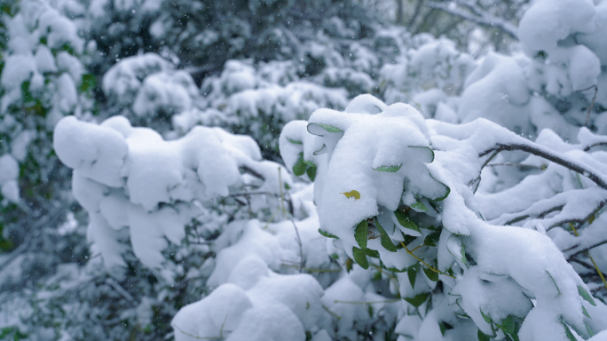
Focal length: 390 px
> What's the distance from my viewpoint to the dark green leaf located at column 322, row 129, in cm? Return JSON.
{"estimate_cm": 62.7}
